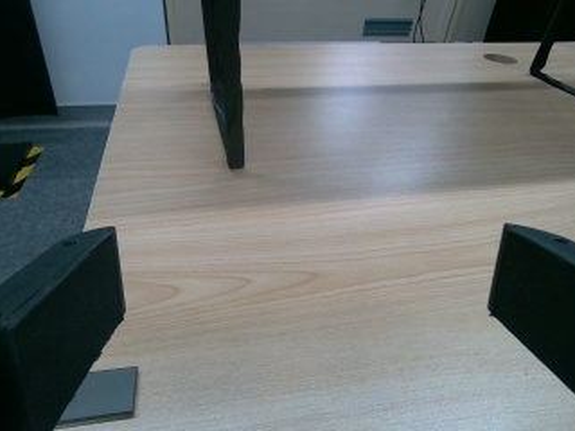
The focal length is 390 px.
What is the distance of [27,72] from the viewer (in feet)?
4.791

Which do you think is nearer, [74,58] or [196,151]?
[196,151]

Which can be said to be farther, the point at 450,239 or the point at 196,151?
the point at 196,151

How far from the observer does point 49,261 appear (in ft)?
0.230

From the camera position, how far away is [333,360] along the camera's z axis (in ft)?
0.618

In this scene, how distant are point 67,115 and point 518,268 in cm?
190.9

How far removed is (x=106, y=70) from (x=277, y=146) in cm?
149.0

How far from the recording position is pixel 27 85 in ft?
4.888

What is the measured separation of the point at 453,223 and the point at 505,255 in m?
0.203

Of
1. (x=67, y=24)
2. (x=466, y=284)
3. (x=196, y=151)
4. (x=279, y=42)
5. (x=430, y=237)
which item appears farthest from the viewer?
(x=279, y=42)

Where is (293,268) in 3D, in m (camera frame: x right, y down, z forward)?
(0.003, 0.032, 0.235)

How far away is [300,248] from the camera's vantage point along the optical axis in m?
0.251

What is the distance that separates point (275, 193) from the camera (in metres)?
0.298

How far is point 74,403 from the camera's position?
156 mm

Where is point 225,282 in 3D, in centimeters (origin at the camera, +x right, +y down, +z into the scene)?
(-3.6, 3.9, 22.1)

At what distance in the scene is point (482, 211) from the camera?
0.301 m

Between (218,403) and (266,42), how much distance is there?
5.445ft

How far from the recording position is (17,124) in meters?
1.701

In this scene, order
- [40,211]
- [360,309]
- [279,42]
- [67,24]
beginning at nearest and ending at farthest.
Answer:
[360,309], [40,211], [67,24], [279,42]

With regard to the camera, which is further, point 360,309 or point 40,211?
point 40,211

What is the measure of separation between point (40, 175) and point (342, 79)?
134.0 centimetres

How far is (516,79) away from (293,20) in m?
1.202

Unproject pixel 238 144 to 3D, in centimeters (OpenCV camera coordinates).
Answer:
(-4.0, -5.6, 30.7)
